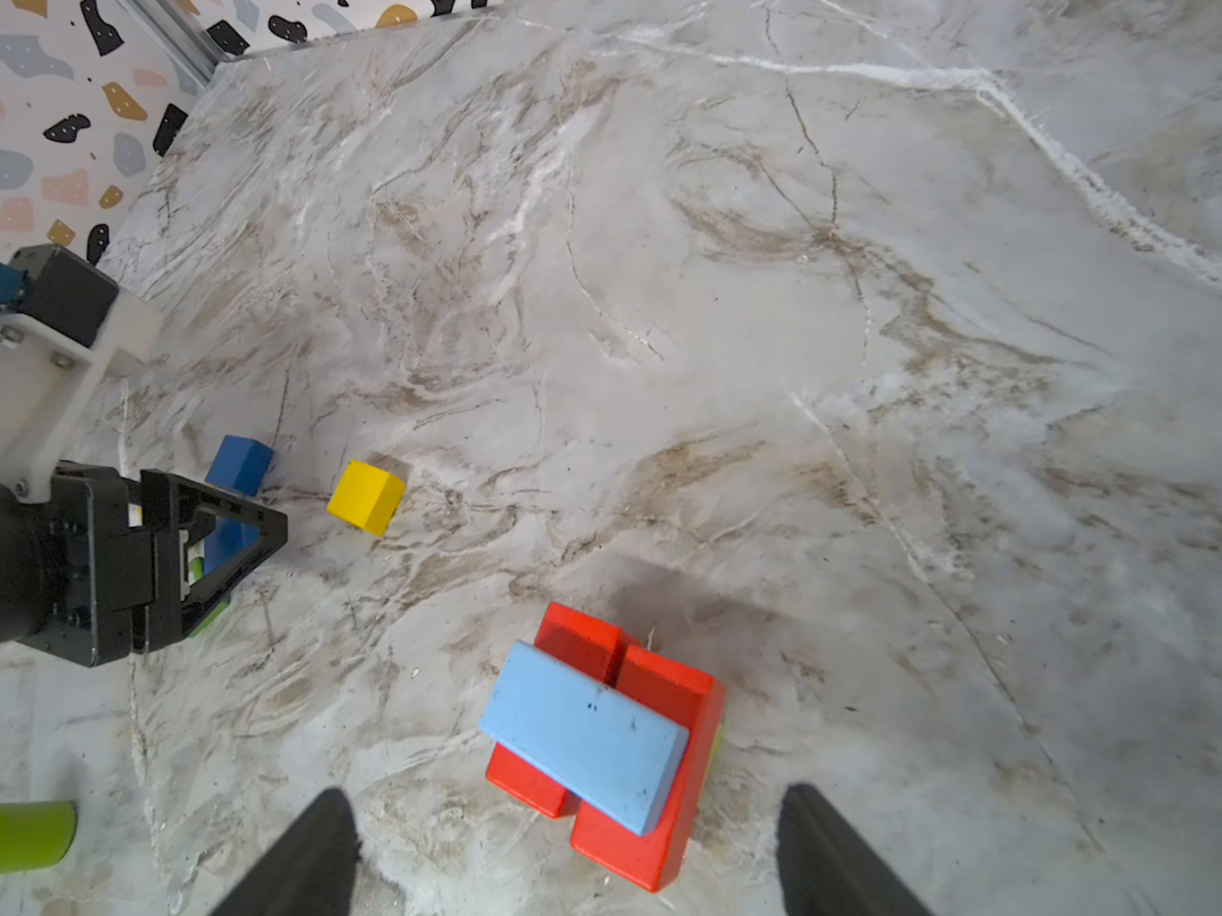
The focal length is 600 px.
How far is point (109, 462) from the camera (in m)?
0.44
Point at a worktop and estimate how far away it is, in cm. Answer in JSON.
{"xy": [929, 409], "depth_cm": 23.6}
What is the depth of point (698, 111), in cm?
34.5
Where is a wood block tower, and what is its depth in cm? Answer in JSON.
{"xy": [605, 742], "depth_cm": 17.6}
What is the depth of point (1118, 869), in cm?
17.0
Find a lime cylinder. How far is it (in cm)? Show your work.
Position in the image: (14, 838)
Edge pixels: (10, 804), (19, 872)
Span in the image = √((19 − 10)² + (872 − 804)²) = 69 px
Actual span ≈ 3.2 cm
Distance = focal length × actual span / span in the image = 600 × 3.2 / 69 = 27.8 cm
